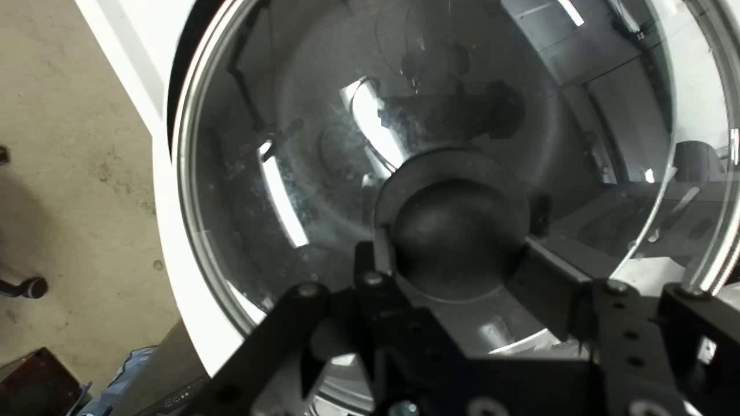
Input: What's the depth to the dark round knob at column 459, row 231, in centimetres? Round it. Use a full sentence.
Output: In this image, the depth of the dark round knob at column 459, row 231 is roughly 15 centimetres.
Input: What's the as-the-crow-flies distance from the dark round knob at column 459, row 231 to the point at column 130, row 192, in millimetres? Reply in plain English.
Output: Straight-line distance, the dark round knob at column 459, row 231 to the point at column 130, row 192: 1439 millimetres.
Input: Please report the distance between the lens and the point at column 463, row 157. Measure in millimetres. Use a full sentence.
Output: The estimated depth of the point at column 463, row 157 from the camera is 162 millimetres.
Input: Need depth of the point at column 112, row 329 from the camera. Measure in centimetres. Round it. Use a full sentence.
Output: Relative to the camera, the point at column 112, row 329 sits at a depth of 156 centimetres.
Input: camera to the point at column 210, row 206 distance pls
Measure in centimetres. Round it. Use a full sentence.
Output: The point at column 210, row 206 is at a depth of 21 centimetres.
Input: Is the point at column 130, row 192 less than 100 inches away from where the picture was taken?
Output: Yes.
